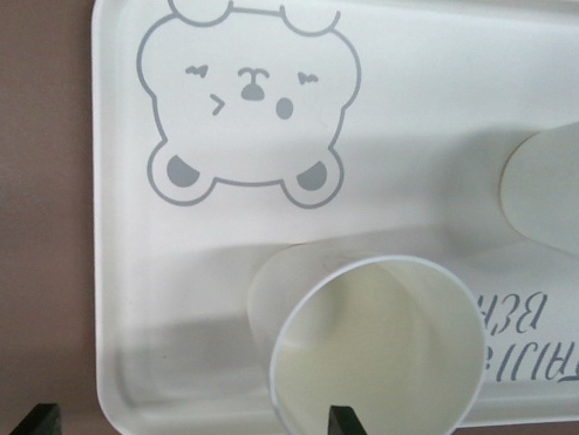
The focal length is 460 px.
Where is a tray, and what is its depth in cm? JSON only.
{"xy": [278, 109], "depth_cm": 21.1}
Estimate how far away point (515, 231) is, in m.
0.242
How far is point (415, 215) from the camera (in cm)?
23.1
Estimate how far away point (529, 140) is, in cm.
22.9
